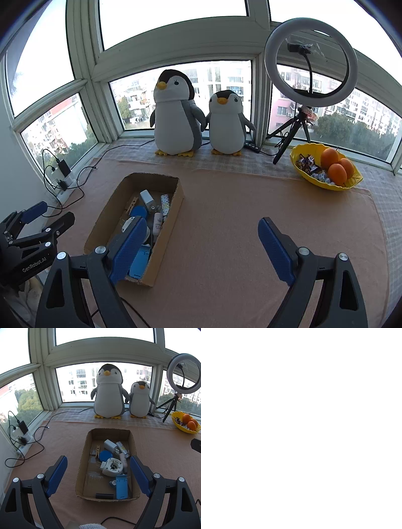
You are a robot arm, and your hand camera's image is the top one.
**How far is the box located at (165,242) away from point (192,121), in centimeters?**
37.6 cm

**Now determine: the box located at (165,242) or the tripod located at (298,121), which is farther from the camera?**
I think the tripod.

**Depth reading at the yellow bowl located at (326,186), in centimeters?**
The yellow bowl located at (326,186) sits about 32.3 cm away.

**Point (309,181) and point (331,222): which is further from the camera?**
Farther: point (309,181)

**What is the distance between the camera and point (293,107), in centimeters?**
About 45.4 cm.

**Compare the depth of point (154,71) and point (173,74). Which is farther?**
The more distant is point (154,71).

